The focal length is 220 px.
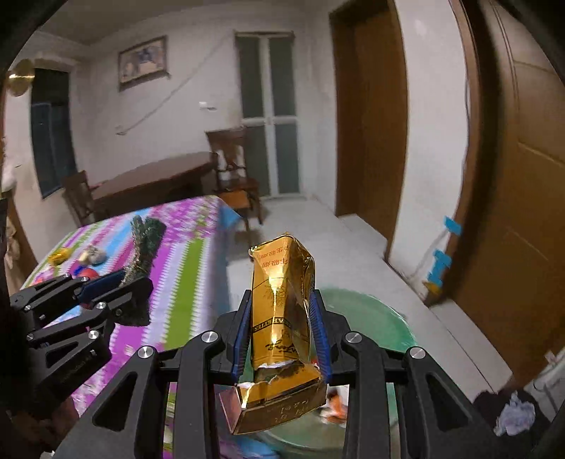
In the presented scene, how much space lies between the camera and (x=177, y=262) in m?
0.381

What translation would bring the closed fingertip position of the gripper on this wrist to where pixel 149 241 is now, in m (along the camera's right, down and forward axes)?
(-0.112, -0.036, 0.028)

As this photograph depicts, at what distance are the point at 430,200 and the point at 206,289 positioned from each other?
3.712 feet

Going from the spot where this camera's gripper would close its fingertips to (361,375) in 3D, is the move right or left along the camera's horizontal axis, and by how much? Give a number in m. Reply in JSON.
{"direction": "right", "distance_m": 0.024}

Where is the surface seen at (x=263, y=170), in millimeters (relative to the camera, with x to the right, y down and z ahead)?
(-222, -818, 2403)

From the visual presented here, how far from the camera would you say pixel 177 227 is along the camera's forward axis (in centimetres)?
50.6

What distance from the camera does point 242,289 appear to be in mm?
1350

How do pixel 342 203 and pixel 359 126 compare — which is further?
pixel 342 203

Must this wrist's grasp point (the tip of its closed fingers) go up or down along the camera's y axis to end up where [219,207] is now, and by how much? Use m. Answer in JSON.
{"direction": "up", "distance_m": 0.141}

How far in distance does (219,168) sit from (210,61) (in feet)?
4.002

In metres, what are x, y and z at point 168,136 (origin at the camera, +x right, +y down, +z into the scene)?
(-1.190, -1.092, 1.848)

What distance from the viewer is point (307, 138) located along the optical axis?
2.257 metres

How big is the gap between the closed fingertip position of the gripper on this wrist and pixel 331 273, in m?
1.360

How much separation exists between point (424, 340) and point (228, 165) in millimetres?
2246

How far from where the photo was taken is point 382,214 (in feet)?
5.597

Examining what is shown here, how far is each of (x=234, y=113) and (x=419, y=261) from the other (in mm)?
2130

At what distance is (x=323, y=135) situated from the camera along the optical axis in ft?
6.513

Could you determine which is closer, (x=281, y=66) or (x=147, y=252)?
(x=147, y=252)

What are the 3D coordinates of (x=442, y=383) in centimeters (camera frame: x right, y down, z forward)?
(5.3, 4.7, 4.5)

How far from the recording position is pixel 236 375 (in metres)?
0.063

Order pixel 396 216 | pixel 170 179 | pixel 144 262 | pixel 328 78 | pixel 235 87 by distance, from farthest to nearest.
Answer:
pixel 235 87 > pixel 328 78 > pixel 396 216 > pixel 170 179 > pixel 144 262

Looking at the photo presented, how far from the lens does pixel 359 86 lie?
4.829ft

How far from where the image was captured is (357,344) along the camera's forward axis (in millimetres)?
71

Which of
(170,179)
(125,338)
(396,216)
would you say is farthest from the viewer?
(396,216)

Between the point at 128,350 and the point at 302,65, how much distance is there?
266.2cm

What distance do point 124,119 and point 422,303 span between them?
10.157 ft

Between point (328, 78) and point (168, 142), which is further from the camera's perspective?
point (168, 142)
